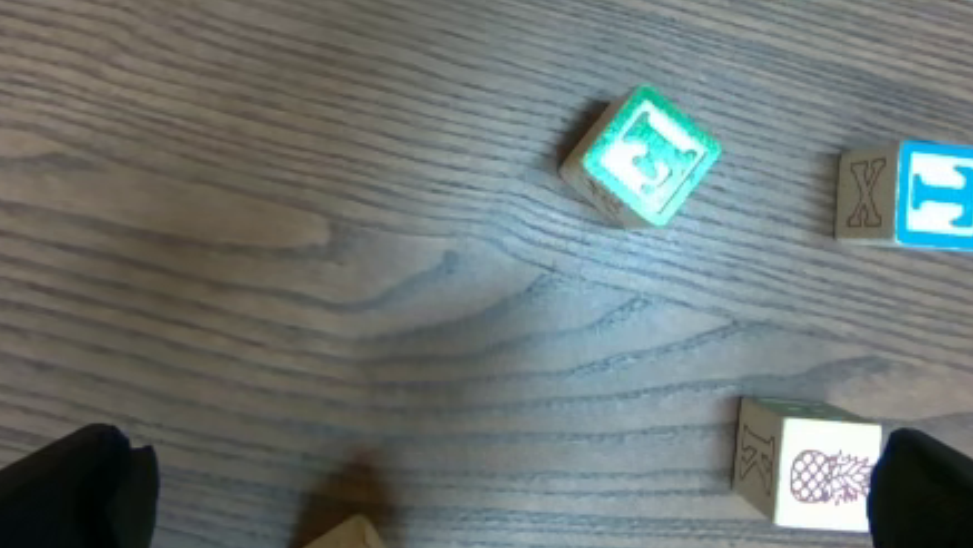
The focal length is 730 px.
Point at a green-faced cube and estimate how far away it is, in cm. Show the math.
Pixel: (642, 159)
Endpoints: (595, 123), (684, 197)
Span in pixels = sqrt((684 - 595)^2 + (197 - 123)^2) = 116 px
Actual span ≈ 3.2 cm
Distance from the camera = focal length * actual span / span in pixels = 730 * 3.2 / 116 = 20.1 cm
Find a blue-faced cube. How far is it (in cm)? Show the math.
Pixel: (913, 186)
Endpoints: (911, 246), (919, 142)
Span in pixels = sqrt((919 - 911)^2 + (246 - 142)^2) = 104 px
Actual span ≈ 3.1 cm
Distance from the camera = focal length * actual span / span in pixels = 730 * 3.1 / 104 = 21.8 cm
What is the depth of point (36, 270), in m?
0.21
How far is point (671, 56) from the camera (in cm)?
23.6
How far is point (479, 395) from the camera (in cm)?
22.4
